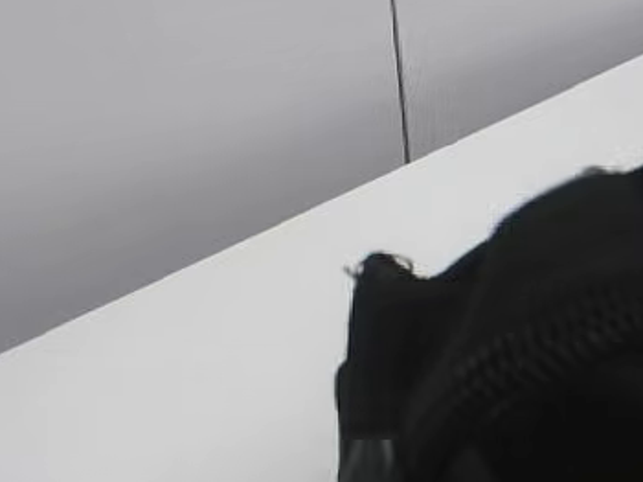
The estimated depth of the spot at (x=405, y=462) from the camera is 11 centimeters.
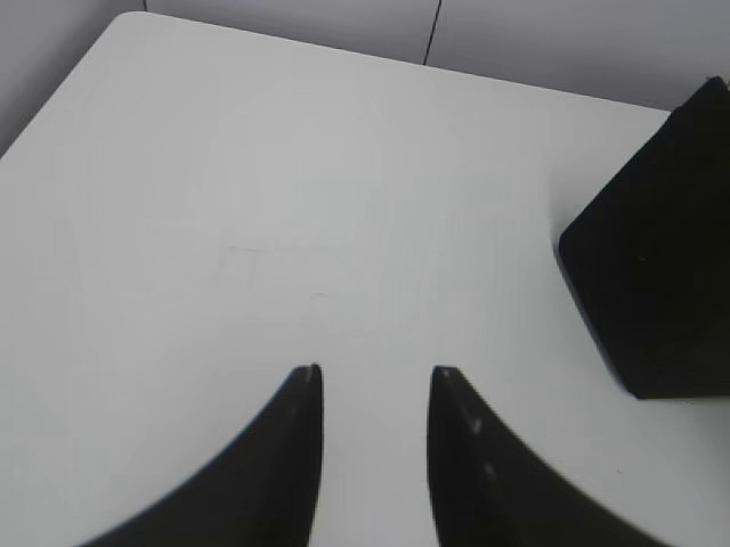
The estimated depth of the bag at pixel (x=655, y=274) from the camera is 36 centimeters.
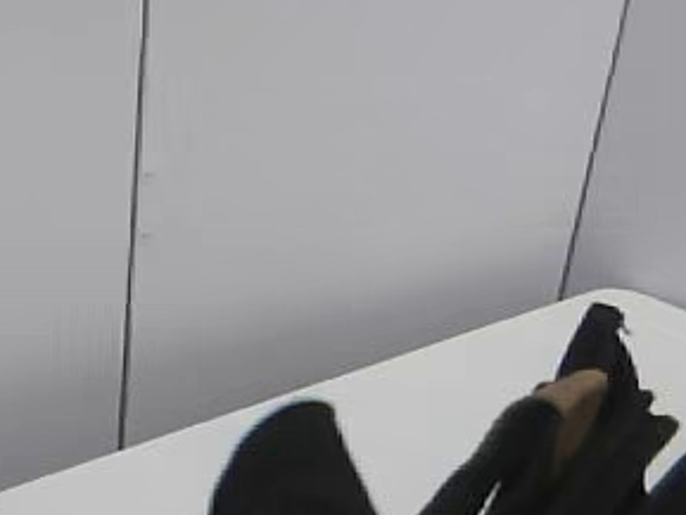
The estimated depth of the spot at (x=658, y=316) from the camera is 89 centimeters.
